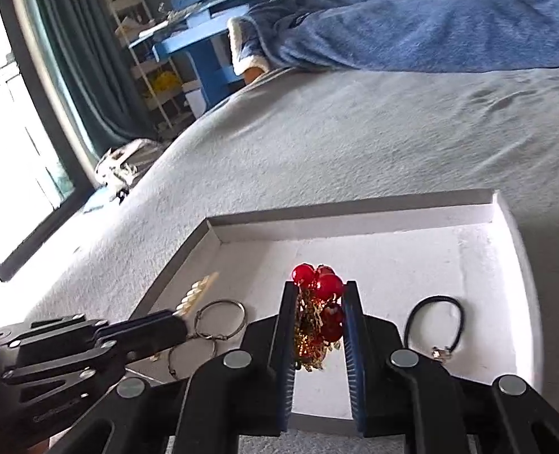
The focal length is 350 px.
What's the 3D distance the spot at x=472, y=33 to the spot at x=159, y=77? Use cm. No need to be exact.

192 centimeters.

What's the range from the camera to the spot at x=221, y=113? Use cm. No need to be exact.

74 centimeters.

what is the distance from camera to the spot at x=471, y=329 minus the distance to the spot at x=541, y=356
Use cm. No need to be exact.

7 centimeters.

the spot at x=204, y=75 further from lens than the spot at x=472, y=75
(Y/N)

Y.

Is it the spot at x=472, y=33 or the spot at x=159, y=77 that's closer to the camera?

The spot at x=472, y=33.

